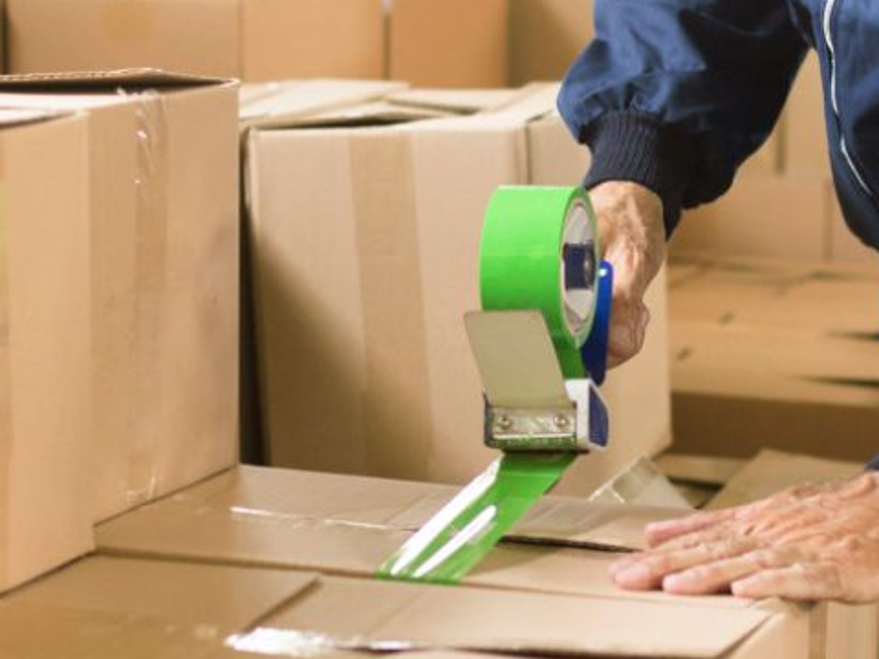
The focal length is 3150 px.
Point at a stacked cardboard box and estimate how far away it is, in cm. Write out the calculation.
Position in the image: (403, 280)
Edge pixels: (345, 94), (466, 478)
Apparent size = √((466 − 345)² + (478 − 94)²) = 403 px
True size ≈ 26.9 cm
Distance = focal length × true size ÷ apparent size = 3150 × 26.9 ÷ 403 = 210.3 cm
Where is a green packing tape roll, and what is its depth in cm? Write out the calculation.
Position in the image: (542, 262)
Edge pixels: (520, 187), (577, 378)
Apparent size = √((577 − 520)² + (378 − 187)²) = 199 px
True size ≈ 10.8 cm
Distance = focal length × true size ÷ apparent size = 3150 × 10.8 ÷ 199 = 171.0 cm
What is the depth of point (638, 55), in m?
2.102
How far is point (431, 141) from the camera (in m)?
2.098
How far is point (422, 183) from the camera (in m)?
2.093
